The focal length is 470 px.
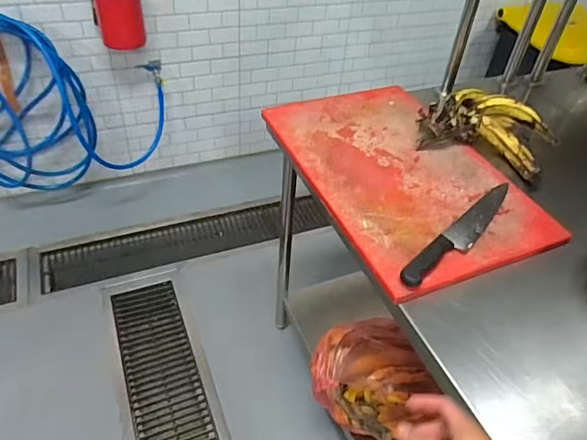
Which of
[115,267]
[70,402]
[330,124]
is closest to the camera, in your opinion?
[330,124]

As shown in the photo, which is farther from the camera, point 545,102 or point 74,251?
point 74,251

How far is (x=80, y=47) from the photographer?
5.605 ft

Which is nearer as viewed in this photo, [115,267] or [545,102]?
[545,102]

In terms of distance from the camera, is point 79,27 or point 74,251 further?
point 74,251

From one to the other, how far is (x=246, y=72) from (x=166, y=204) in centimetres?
75.9

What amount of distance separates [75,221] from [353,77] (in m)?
1.50

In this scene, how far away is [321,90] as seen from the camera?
2.29 m

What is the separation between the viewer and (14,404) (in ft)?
4.64

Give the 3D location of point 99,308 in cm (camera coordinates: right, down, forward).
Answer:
(-71.4, 32.5, 172.6)

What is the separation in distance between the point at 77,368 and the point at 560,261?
56.35 inches

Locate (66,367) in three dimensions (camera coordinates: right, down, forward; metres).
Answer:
(-0.739, 0.480, 1.533)

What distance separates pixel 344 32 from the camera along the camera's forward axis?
85.00 inches

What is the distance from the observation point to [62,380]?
58.78 inches

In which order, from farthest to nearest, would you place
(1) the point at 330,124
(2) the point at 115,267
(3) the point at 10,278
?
1. (2) the point at 115,267
2. (3) the point at 10,278
3. (1) the point at 330,124

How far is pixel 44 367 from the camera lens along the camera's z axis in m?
1.52

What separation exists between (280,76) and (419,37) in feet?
2.46

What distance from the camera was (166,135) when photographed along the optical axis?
2072 mm

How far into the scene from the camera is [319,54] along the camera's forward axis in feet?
7.11

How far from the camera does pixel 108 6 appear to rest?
1596mm

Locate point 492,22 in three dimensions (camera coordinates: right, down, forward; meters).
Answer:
(1.069, -1.063, 2.504)

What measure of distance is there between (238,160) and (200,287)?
0.83 metres

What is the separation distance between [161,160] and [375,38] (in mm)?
1169
